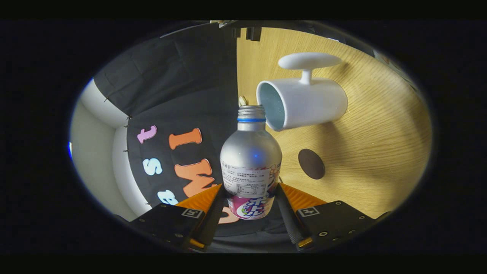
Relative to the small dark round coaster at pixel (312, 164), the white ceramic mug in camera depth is closer.
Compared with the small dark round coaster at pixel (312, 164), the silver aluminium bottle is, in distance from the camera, closer.
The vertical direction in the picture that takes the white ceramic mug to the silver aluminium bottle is down.
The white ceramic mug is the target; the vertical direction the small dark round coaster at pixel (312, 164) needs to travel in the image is up.
